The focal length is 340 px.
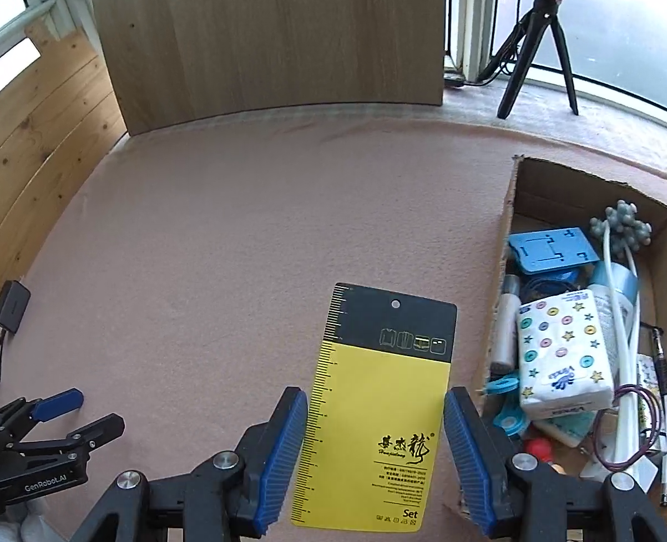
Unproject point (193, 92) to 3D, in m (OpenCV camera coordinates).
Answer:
(-0.227, -0.285, 0.458)

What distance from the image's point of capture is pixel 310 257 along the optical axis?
0.286m

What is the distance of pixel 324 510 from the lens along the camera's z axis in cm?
10.1

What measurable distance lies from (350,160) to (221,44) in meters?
0.282

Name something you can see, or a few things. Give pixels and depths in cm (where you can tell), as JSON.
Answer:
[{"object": "tripod", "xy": [539, 33], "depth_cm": 28.6}, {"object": "wooden board", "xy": [273, 16]}, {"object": "blue plastic plate", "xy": [553, 251], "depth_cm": 21.7}, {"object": "tissue pack", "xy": [561, 360], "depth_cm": 14.9}]

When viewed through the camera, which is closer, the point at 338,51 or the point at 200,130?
the point at 338,51

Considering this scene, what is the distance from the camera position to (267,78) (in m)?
0.427

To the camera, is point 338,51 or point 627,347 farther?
point 338,51

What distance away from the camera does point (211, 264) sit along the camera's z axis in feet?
0.993

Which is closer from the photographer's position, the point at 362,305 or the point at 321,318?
the point at 362,305

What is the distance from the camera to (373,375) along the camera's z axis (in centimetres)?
11.7

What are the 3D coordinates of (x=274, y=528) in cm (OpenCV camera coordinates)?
(-4.3, 16.2, 17.2)

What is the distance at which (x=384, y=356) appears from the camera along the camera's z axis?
12.0cm

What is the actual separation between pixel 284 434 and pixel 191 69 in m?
0.538

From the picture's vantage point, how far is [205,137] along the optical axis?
44.8cm

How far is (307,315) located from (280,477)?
0.180 m

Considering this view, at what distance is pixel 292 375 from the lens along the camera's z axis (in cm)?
23.0

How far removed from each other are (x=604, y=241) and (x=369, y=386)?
8.62 inches
